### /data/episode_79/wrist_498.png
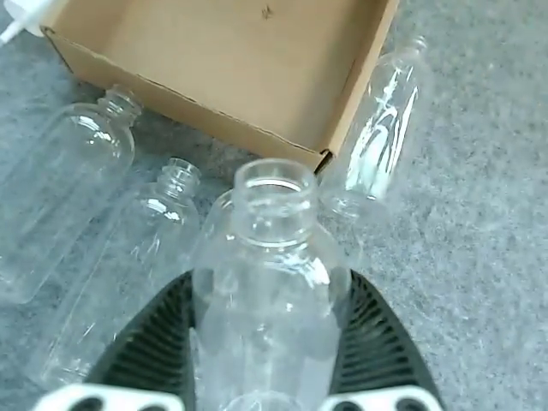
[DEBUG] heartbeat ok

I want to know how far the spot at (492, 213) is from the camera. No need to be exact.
237 millimetres.
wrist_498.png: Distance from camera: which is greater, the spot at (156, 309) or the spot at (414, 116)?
The spot at (414, 116).
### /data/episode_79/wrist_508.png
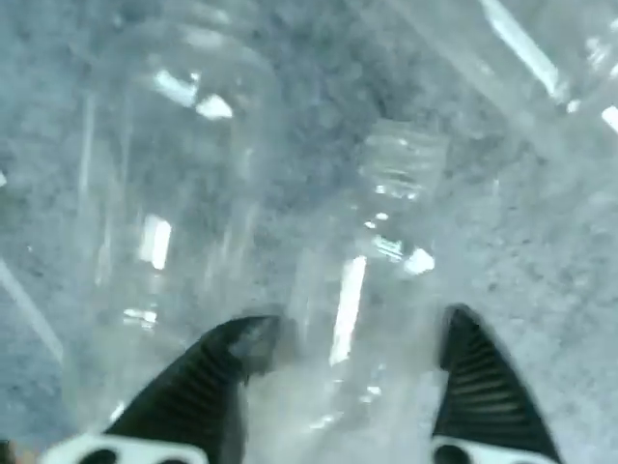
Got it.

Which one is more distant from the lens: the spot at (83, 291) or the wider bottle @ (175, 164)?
The spot at (83, 291).
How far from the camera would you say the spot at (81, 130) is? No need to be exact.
111 millimetres.
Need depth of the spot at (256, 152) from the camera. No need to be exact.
109 millimetres.
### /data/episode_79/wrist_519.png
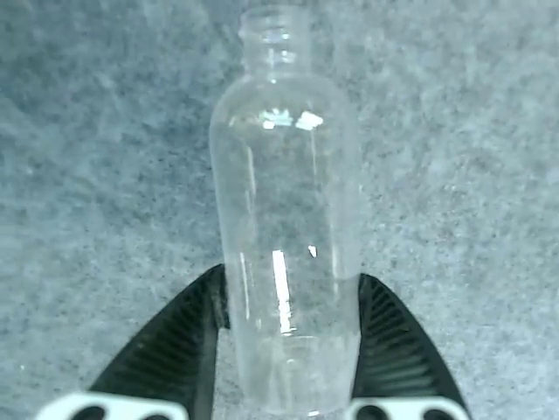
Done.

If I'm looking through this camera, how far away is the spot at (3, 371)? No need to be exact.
153 millimetres.
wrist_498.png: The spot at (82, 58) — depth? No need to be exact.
194 millimetres.
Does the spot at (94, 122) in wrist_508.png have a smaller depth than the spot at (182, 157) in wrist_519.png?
Yes.
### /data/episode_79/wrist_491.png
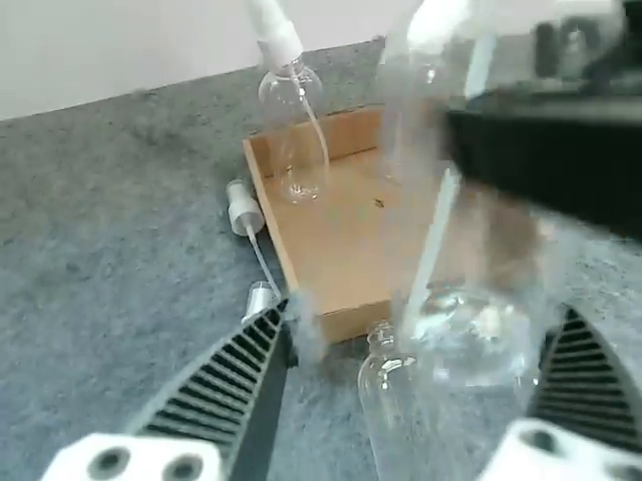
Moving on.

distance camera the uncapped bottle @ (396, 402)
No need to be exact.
248 millimetres.
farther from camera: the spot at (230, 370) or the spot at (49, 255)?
The spot at (49, 255).
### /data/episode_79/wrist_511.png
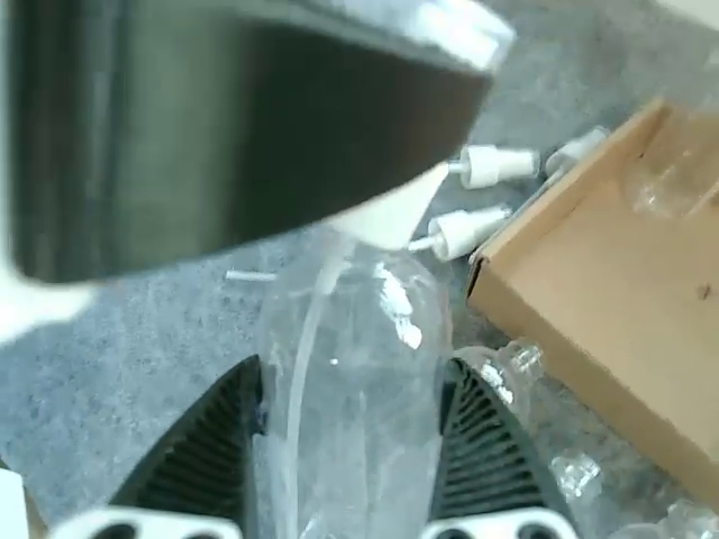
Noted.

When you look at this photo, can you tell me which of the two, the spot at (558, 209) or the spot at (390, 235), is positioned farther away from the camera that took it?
The spot at (558, 209).
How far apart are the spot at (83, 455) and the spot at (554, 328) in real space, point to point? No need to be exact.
208 millimetres.
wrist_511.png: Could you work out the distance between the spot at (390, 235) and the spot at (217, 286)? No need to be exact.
174 millimetres.
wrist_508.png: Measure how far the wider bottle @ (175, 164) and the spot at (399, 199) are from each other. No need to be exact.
58 millimetres.
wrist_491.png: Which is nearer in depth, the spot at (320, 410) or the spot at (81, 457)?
The spot at (81, 457).
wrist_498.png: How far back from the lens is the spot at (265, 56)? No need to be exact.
240 millimetres.
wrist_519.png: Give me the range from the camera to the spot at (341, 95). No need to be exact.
127 millimetres.
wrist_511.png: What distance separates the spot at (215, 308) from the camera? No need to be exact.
259 millimetres.
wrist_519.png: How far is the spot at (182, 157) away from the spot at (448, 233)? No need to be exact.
98 millimetres.
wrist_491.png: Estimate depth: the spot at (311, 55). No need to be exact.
444 millimetres.
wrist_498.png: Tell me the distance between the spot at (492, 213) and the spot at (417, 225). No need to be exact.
50 millimetres.
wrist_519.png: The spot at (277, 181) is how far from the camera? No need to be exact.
122 millimetres.
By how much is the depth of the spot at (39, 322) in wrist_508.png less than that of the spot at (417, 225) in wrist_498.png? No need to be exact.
87 millimetres.
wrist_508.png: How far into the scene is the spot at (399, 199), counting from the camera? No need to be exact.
108 millimetres.
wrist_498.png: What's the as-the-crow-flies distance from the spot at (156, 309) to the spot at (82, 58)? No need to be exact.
152 millimetres.
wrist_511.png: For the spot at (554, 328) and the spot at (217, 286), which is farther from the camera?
The spot at (217, 286).
